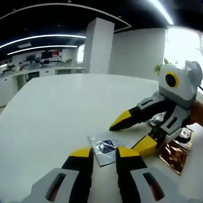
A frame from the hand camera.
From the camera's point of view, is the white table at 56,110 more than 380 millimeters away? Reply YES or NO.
NO.

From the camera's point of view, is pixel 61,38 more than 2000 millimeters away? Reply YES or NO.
YES.

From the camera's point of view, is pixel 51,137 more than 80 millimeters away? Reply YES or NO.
YES.

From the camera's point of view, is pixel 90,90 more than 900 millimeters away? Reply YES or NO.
NO.

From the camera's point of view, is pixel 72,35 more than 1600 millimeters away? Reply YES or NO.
YES.

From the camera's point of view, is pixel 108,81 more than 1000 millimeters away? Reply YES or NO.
NO.

